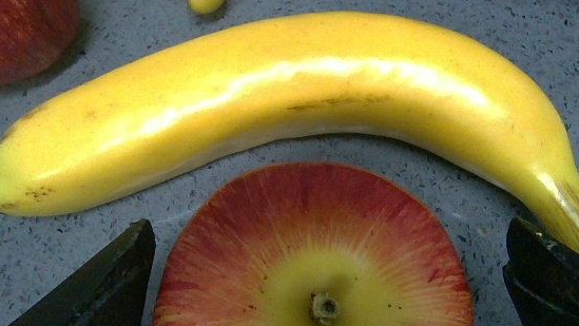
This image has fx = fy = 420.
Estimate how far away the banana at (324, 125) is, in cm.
13.0
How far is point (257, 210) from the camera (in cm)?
8.4
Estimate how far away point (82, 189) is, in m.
0.129
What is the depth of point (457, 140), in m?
0.131
